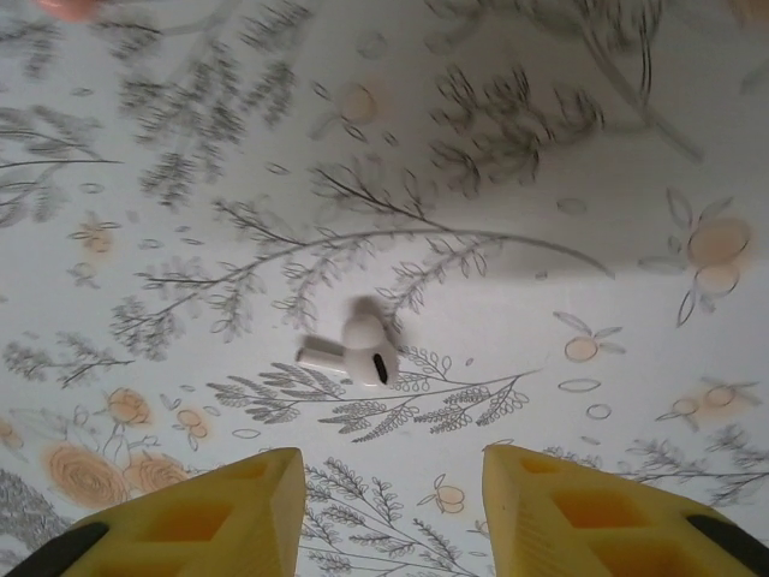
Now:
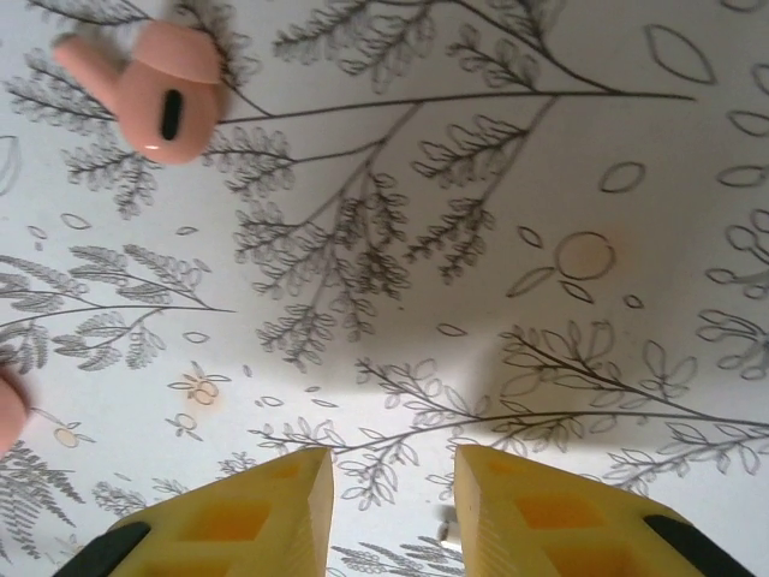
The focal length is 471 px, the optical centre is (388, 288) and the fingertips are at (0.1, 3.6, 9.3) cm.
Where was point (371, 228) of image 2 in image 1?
[218, 87]
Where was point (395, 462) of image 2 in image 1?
[247, 292]
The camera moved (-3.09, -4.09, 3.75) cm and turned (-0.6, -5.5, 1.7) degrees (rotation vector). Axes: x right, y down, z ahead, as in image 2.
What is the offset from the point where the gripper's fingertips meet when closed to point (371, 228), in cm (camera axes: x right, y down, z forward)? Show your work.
Same point in image 1: (218, 87)
Lens distortion: small
Corrected for the turn = (218, 87) rotated by (0.6, 5.5, -1.7) degrees = (261, 92)
Disparity in y = 92 − 228 = -136 px
Pixels from centre = 92 − 288 = -196 px
Depth = (focal length × move down − pixels from centre × move ahead) / disparity = (471 × (-4.09) − (-196) × 3.75) / (-136) = (-1926.39 − (-735)) / (-136) = -1191.39 / (-136) = 8.8 cm
Right of the camera = (x − centre x) × depth / focal length = (371 − 388) × 8.8 / 471 = -0.3 cm
Down from the camera = (y − centre y) × depth / focal length = (228 − 288) × 8.8 / 471 = -1.1 cm
Offset = (right, down, depth) − fingertips = (-0.3, -1.1, 8.8) − (0.1, 3.6, 9.3) = (-0.4, -4.7, -0.5) cm
Between the fingers? no
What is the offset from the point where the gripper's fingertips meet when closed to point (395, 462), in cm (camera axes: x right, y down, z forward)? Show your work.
Same point in image 1: (247, 292)
Lens distortion: small
Corrected for the turn = (247, 292) rotated by (0.6, 5.5, -1.7) degrees = (295, 290)
Disparity in y = 290 − 462 = -172 px
Pixels from centre = 290 − 288 = 2 px
Depth = (focal length × move down − pixels from centre × move ahead) / disparity = (471 × (-4.09) − 2 × 3.75) / (-172) = (-1926.39 − 7.5) / (-172) = -1933.89 / (-172) = 11.2 cm
Right of the camera = (x − centre x) × depth / focal length = (395 − 388) × 11.2 / 471 = 0.2 cm
Down from the camera = (y − centre y) × depth / focal length = (462 − 288) × 11.2 / 471 = 4.1 cm
Offset = (right, down, depth) − fingertips = (0.2, 4.1, 11.2) − (0.1, 3.6, 9.3) = (0.1, 0.5, 1.9) cm
Between the fingers? no
